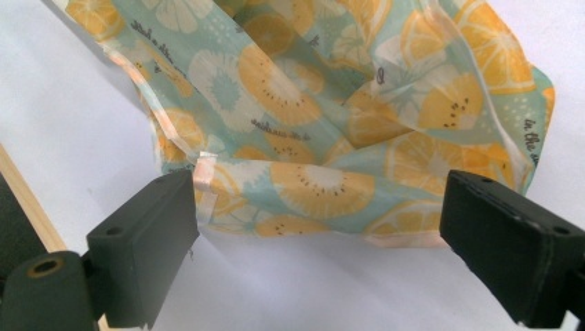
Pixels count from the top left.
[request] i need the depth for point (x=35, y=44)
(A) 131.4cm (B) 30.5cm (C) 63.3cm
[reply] B
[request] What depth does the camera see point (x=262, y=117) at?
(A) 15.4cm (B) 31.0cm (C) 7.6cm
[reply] A
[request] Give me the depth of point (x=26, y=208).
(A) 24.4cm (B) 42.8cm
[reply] A
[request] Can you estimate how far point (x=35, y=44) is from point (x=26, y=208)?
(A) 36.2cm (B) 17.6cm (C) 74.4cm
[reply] B
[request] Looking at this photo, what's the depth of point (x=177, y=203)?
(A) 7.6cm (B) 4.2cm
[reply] A
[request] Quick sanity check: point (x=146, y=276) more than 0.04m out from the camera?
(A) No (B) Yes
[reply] B
